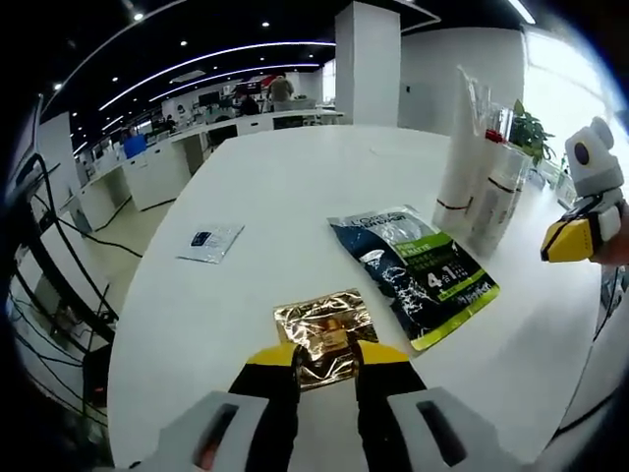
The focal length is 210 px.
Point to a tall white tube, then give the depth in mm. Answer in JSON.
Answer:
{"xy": [462, 157], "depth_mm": 156}

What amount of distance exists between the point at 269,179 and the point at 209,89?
16.500 ft

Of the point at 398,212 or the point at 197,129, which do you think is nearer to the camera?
the point at 398,212

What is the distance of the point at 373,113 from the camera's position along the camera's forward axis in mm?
2160

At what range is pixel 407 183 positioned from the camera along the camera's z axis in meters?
0.312

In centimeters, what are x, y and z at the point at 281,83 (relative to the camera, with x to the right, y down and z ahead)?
(-70.5, -276.8, 260.0)

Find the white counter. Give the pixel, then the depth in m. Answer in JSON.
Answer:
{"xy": [295, 207], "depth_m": 0.248}

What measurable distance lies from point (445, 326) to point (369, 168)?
1.034 feet

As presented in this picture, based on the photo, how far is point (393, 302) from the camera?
139 millimetres

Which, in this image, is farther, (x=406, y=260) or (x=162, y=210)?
(x=162, y=210)

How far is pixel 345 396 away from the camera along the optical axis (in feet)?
0.309

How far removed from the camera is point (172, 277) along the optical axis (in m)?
0.160

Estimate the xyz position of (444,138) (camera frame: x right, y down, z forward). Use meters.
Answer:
(0.662, -0.607, 0.878)

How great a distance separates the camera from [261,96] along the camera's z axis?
10.843 ft

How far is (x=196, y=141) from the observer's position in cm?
210.8

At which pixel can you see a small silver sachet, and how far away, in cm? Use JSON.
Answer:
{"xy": [210, 242], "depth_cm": 20.0}

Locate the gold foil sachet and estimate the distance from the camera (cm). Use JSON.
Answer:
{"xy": [319, 332], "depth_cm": 12.5}

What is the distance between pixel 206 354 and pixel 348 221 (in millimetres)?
180

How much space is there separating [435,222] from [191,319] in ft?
0.850

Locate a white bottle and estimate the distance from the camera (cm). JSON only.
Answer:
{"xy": [496, 202], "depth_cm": 14.1}

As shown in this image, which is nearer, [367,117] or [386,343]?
[386,343]

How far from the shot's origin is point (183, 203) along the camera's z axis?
28.2 centimetres
